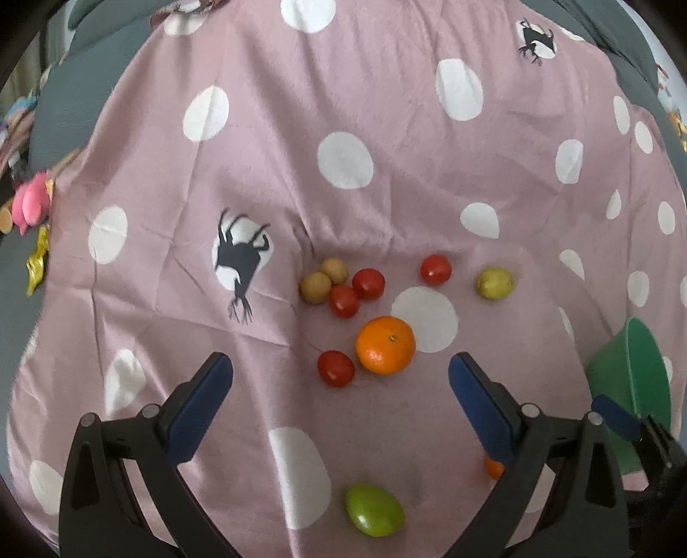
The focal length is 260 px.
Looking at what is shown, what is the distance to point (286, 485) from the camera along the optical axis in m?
0.119

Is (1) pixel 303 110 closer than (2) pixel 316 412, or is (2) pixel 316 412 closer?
(2) pixel 316 412

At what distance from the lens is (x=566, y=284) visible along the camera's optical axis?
25.7 centimetres

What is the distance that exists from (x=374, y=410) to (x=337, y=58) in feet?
1.119

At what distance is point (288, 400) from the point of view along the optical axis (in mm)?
155

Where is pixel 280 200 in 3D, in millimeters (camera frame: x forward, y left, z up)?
(241, 62, 78)

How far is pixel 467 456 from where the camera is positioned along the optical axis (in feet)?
0.516

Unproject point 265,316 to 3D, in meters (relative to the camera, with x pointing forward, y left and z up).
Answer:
(0.186, 0.057, -0.026)

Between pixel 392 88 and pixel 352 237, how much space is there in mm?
174

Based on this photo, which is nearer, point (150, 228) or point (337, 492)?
point (337, 492)

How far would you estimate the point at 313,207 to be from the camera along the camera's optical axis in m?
0.235

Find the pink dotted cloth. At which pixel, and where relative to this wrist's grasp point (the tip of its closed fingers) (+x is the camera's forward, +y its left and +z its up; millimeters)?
(257, 142), offset (100, 87, 176)

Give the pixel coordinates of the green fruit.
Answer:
(375, 509)

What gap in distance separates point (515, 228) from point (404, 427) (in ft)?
1.019

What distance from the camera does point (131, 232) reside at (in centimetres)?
22.9

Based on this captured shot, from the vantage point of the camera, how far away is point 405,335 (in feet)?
0.603

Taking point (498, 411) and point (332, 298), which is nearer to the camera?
point (498, 411)

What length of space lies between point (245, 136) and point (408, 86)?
0.182 meters

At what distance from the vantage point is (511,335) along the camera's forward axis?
0.758 ft
